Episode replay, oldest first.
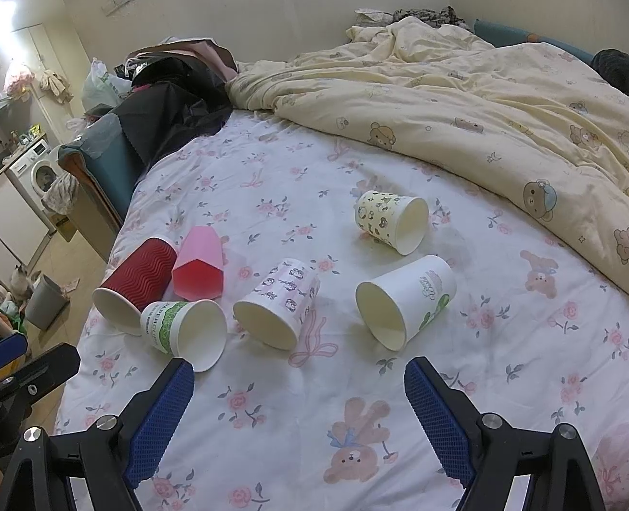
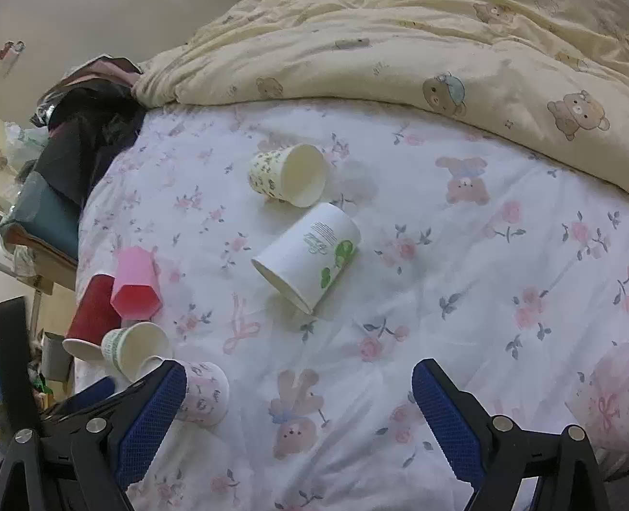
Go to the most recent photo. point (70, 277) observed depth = 30.9 inches
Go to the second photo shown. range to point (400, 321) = 9.1 inches
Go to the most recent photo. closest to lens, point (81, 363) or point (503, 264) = point (503, 264)
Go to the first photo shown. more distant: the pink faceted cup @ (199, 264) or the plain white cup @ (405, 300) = the pink faceted cup
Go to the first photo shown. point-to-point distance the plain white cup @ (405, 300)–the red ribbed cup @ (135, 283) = 11.7 inches
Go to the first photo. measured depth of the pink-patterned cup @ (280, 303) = 10.1 inches
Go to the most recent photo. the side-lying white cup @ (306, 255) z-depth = 9.1 inches
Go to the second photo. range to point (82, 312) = 12.2 inches
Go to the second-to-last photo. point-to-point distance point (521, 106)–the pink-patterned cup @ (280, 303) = 24.0 inches
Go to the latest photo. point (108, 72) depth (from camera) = 32.6 inches
